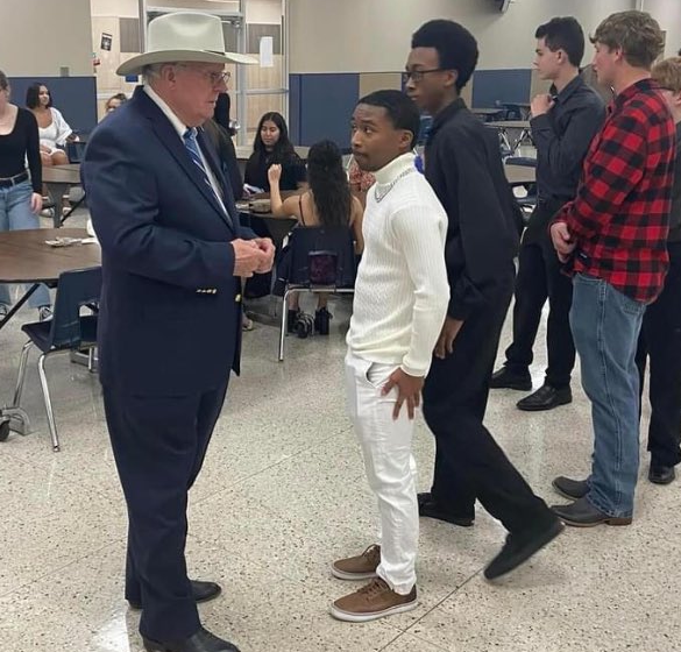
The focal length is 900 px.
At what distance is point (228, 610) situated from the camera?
8.57ft

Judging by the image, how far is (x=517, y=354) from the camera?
4.45 metres

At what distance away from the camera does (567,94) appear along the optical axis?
3.74 m

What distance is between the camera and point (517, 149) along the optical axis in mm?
13825

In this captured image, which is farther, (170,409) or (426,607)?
(426,607)

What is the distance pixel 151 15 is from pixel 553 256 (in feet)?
27.6

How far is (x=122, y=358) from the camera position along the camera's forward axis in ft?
6.86

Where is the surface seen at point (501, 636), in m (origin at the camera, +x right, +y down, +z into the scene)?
(0.44, 0.86, 2.54)

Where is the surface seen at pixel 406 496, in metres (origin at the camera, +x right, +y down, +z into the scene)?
(0.18, 0.45, 2.42)

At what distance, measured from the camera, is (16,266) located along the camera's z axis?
3.78 m

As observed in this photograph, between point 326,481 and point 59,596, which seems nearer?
point 59,596

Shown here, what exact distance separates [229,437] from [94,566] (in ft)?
3.63

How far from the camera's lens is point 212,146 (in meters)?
2.33

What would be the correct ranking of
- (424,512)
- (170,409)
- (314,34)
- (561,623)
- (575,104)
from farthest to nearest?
(314,34) > (575,104) > (424,512) > (561,623) > (170,409)

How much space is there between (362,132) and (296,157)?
12.6 ft

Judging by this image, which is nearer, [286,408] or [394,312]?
[394,312]

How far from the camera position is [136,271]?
2003 millimetres

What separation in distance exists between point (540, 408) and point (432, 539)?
4.44ft

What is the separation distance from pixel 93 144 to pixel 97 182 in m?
0.09

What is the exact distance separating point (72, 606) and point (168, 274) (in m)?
1.17

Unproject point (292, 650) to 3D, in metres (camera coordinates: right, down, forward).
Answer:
(-0.13, 0.87, 2.44)

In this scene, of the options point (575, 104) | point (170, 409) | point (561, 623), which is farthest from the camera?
point (575, 104)

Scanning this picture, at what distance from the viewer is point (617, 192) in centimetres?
276
